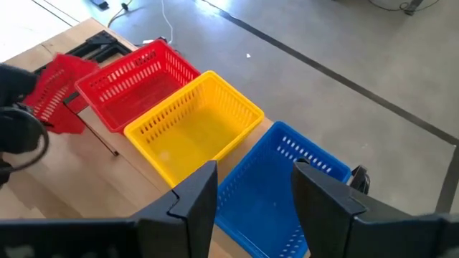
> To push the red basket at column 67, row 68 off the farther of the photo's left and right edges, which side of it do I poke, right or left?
left
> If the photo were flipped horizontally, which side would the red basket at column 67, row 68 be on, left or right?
right
